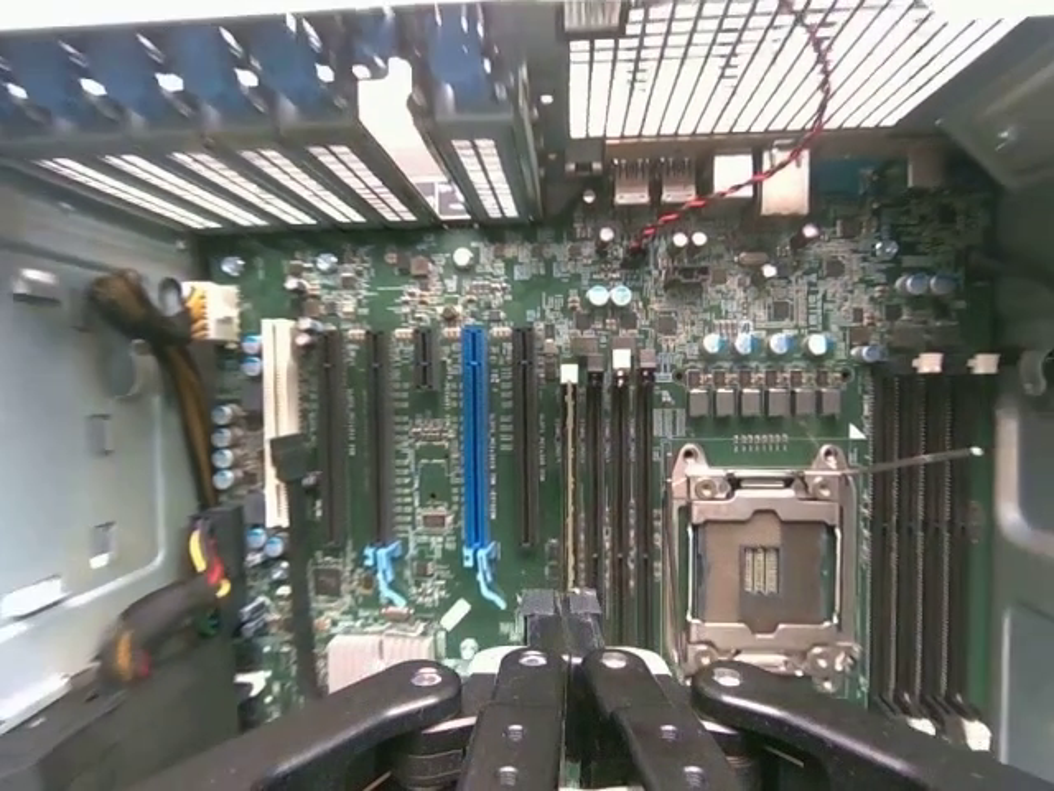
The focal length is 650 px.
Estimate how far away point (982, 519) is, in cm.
25.9
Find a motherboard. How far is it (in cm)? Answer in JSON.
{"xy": [565, 404], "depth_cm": 26.9}
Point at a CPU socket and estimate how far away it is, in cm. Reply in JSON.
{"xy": [766, 597], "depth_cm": 26.4}
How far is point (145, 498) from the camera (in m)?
0.249
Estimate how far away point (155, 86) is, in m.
0.160
